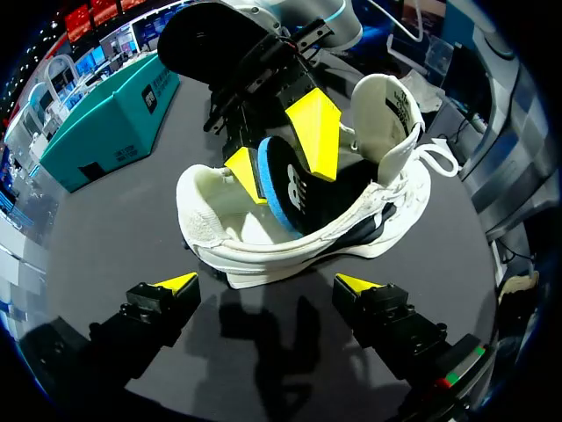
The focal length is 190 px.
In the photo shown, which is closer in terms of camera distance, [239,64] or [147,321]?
[147,321]

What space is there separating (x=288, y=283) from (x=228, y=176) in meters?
0.122

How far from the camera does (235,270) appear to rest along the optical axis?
12.6 cm

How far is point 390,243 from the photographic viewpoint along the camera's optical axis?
17.6 cm

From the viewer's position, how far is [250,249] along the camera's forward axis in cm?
10.8

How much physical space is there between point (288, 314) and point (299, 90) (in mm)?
185

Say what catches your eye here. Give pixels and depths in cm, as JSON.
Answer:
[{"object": "insole", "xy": [283, 189], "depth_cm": 9.8}]

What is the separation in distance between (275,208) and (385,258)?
172mm

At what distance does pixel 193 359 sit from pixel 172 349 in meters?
0.027

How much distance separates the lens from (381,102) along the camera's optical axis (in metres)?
0.088

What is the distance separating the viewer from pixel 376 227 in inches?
5.49

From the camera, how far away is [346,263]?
189 mm

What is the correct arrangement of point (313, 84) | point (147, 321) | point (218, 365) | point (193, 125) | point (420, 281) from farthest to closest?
point (193, 125) > point (420, 281) > point (218, 365) > point (313, 84) > point (147, 321)

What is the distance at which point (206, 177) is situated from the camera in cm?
11.0

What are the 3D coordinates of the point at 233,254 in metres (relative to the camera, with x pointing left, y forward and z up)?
(0.025, 0.108, -0.026)

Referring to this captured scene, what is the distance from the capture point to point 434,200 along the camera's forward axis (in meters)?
0.223

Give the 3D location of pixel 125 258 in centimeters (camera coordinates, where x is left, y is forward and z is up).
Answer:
(20.4, 18.7, -6.6)

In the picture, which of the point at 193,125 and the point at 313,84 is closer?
the point at 313,84
